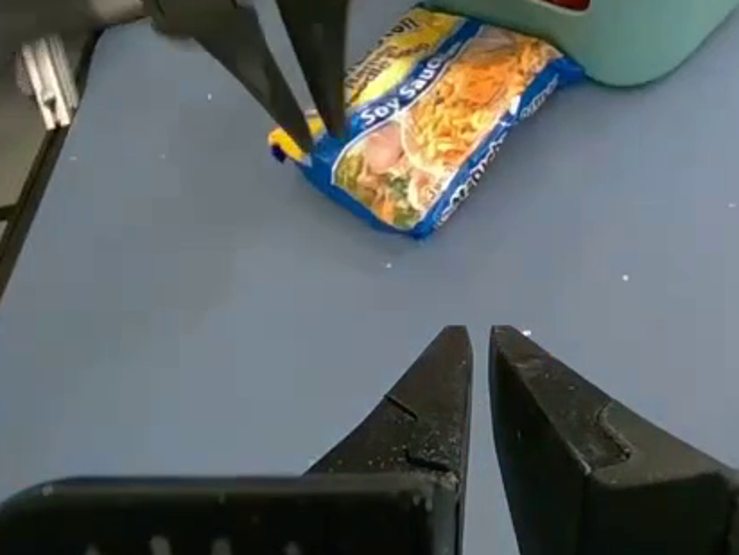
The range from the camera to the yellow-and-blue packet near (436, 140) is 27.1 cm.
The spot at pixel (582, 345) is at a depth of 23.0 cm.
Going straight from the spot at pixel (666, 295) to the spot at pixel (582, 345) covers 4.1 cm.
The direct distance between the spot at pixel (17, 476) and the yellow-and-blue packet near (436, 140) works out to 24.9 cm.
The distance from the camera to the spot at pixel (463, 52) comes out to 29.2 cm.
